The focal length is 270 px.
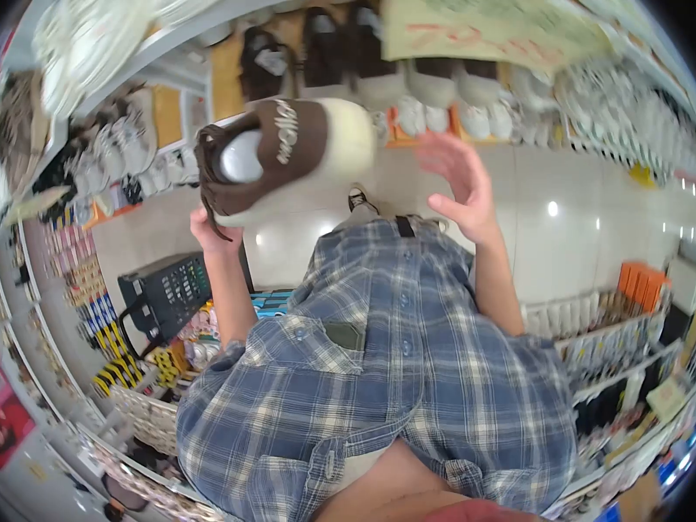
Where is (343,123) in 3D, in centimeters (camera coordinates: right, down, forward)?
(-0.2, -10.7, 18.8)

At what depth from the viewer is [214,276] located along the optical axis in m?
0.376

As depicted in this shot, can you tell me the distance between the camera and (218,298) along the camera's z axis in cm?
38.8

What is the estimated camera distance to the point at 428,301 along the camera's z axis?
1.040 ft

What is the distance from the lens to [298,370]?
22.4 centimetres

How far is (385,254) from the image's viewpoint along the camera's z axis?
361mm

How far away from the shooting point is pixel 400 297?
30.9cm

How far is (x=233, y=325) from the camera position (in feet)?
1.293

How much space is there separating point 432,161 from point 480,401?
0.930 feet

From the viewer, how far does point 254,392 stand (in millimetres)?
213

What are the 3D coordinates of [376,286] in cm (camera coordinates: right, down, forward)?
(3.2, 3.0, 30.7)

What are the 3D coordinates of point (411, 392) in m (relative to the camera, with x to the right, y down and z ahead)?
(0.053, 0.105, 0.193)

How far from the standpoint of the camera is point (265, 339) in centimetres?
26.1

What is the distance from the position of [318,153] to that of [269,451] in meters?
0.236
